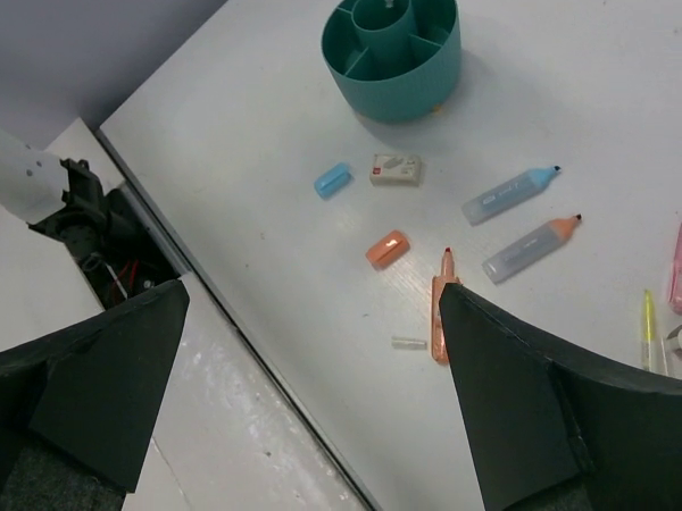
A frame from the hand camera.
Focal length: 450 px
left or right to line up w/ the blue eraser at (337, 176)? Right
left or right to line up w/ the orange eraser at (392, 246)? Right
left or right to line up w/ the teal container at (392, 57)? Right
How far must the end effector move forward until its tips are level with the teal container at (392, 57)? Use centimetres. Roughly 37.0 cm
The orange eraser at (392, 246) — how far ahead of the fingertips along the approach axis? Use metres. Roughly 0.211 m
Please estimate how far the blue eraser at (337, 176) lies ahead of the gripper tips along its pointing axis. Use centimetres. Roughly 30.8 cm
